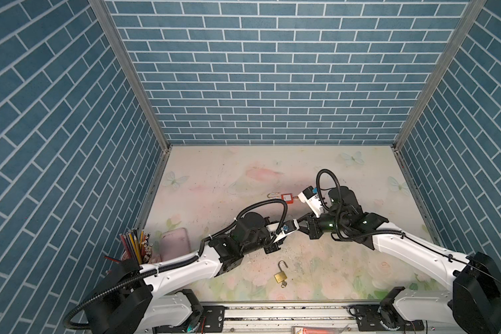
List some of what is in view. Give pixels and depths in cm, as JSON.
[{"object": "large brass padlock", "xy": [281, 277], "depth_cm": 84.2}, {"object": "pink pencil cup", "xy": [136, 240], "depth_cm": 76.5}]
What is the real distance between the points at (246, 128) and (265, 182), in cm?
29.3
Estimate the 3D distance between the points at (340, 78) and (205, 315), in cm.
97.9
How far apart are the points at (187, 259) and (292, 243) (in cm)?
47.0
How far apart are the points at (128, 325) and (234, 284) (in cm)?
43.1
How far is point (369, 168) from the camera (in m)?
1.157
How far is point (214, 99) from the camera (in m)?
1.066
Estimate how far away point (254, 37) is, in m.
0.866
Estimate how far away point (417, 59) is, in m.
0.936
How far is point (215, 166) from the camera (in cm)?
115.0
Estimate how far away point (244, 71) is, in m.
0.967
